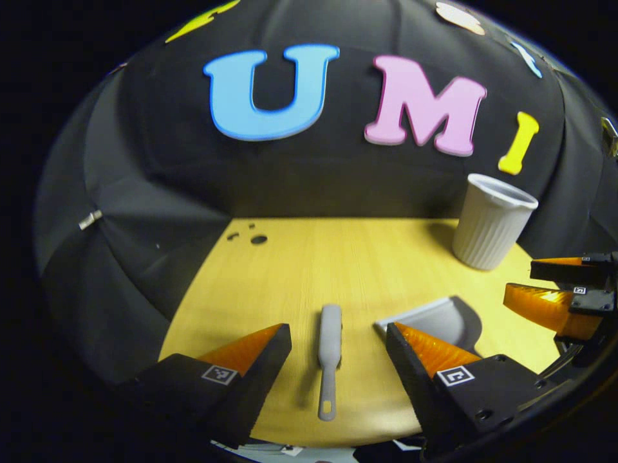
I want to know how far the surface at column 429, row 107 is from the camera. 37.6 centimetres
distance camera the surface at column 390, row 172 53.3 centimetres
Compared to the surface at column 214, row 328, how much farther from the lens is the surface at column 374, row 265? 14.0 centimetres
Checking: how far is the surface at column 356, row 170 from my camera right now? 54.3 centimetres
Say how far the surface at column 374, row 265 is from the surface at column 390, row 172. 30.5 centimetres
